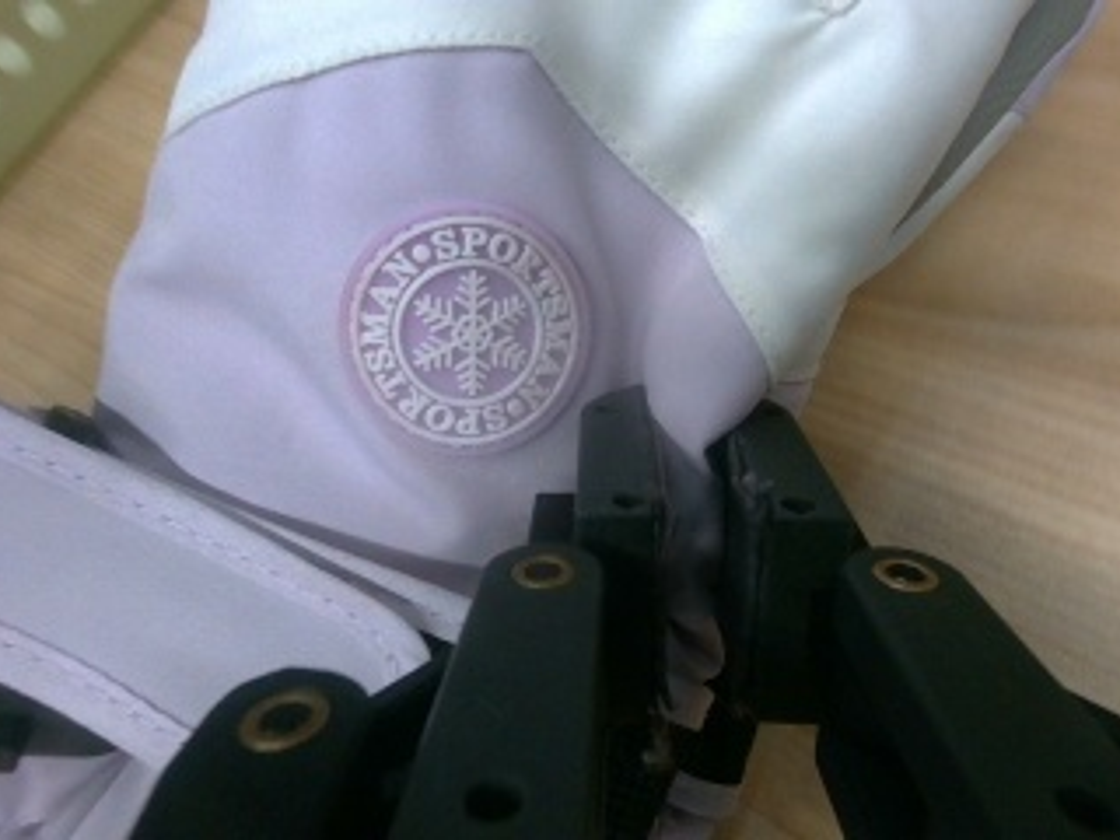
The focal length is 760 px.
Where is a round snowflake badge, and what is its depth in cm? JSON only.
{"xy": [463, 323], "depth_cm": 8.1}
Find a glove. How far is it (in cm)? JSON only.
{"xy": [516, 204], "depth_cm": 7.9}
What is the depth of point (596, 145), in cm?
8.2
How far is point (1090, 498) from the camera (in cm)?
13.0
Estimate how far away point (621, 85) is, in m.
0.081
